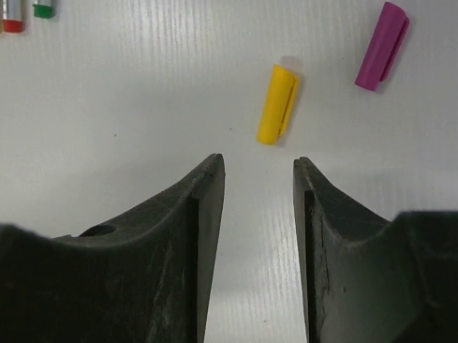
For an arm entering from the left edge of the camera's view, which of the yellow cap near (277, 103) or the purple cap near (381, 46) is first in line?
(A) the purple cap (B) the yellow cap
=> (B)
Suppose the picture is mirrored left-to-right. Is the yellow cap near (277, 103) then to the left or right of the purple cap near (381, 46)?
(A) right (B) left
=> (A)
